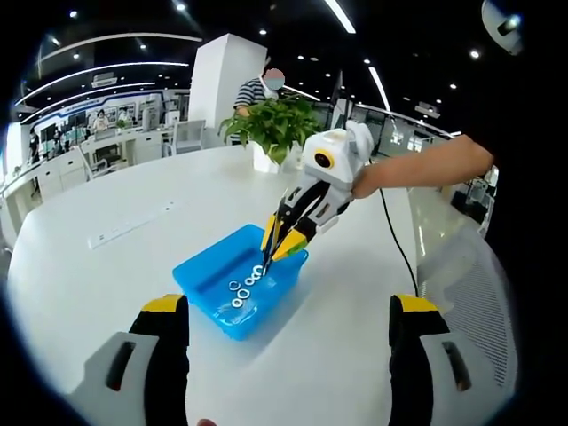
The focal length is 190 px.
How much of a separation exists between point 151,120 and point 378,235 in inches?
135.35

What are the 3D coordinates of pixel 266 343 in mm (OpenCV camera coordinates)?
(-26, 161, 190)

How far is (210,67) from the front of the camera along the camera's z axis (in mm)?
2354

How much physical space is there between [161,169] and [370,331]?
90.6 centimetres

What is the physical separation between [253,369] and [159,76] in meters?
6.510

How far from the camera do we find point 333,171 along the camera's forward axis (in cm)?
22.3

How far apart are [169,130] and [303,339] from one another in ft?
9.618

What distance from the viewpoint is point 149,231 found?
32.9cm

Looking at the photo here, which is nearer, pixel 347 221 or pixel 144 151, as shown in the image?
pixel 347 221

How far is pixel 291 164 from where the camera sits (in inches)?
37.17

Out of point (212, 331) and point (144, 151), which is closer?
point (212, 331)

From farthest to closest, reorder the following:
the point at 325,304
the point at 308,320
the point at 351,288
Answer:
the point at 351,288, the point at 325,304, the point at 308,320

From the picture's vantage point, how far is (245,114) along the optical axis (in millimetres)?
640

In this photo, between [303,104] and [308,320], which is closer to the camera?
[308,320]

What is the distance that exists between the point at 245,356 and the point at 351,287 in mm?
203

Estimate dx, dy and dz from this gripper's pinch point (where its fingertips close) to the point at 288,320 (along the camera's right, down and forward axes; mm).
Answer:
(-2, 87, 110)

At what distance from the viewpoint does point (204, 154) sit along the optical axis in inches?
37.08

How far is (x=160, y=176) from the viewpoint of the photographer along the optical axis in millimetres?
608

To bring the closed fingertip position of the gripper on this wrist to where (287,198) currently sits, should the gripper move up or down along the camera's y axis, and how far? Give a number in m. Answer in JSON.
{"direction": "up", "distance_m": 0.079}

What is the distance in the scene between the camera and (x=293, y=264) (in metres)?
0.295

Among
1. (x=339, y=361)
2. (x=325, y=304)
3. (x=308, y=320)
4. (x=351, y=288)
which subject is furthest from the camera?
(x=351, y=288)

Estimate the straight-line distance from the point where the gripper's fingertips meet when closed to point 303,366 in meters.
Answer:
0.134

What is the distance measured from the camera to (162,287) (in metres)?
0.225

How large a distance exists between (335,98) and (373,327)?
1976mm

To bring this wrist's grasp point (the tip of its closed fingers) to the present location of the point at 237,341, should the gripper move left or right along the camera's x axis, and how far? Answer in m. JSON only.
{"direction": "left", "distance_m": 0.065}

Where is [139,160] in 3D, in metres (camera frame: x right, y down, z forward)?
(-1.904, -0.688, 1.789)

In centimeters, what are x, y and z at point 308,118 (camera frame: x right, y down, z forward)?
(7.8, -35.9, 64.2)
